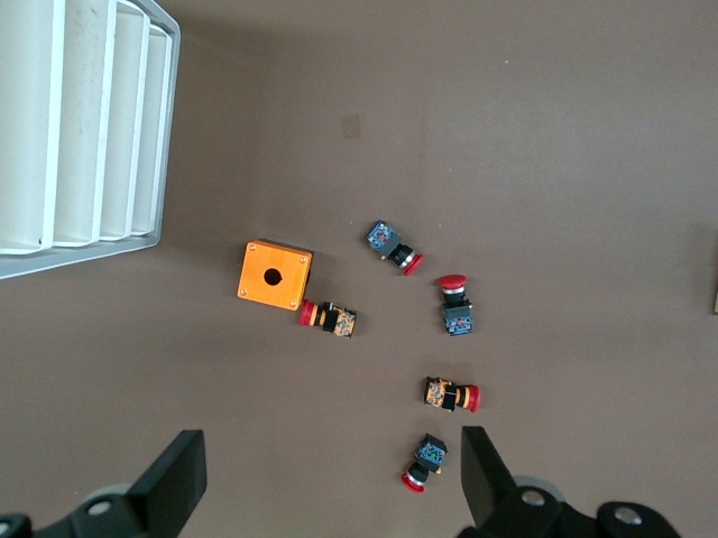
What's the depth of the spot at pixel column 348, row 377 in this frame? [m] 0.626
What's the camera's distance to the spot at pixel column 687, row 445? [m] 0.643
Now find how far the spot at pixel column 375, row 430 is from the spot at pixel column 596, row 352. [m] 0.339
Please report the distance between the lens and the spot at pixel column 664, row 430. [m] 0.639
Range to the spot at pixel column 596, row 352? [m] 0.619
